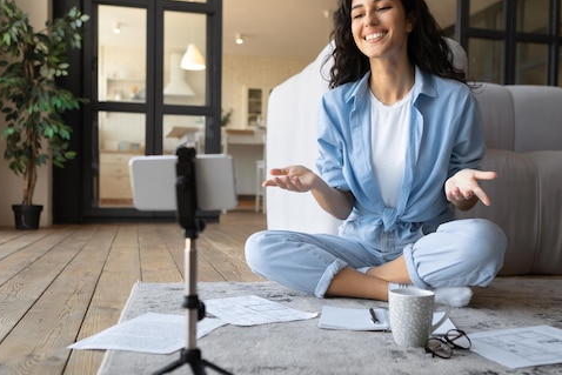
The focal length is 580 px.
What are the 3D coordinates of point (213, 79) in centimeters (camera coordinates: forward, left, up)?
(455, 53, 84)

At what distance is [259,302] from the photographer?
1510mm

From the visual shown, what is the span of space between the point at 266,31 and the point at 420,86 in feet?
23.1

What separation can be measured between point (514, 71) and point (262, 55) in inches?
223

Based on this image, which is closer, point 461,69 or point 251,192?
point 461,69

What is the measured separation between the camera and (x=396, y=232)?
1.65 meters

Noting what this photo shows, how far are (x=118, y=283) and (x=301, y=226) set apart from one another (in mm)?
906

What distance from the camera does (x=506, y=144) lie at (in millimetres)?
2270

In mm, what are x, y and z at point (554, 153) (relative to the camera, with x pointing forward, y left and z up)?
(2203, -1037, 129)

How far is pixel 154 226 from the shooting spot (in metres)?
4.15

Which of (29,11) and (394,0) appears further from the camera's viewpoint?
(29,11)

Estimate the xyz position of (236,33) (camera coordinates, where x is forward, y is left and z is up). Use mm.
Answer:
(8507, 643, 2240)

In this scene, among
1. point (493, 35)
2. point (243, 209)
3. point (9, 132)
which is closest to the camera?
point (9, 132)

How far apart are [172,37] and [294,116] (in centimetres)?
217

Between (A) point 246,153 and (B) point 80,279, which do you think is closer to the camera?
(B) point 80,279

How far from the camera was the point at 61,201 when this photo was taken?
13.9ft

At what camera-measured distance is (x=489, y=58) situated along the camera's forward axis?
4.85 m

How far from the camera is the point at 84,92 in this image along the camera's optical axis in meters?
4.26

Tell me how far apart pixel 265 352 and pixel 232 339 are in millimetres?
111

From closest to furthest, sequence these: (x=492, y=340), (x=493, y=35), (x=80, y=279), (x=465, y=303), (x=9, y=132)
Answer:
(x=492, y=340), (x=465, y=303), (x=80, y=279), (x=9, y=132), (x=493, y=35)

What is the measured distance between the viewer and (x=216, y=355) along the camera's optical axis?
1.06m

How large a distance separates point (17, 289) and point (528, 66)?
447 centimetres

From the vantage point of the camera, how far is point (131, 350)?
1062 millimetres
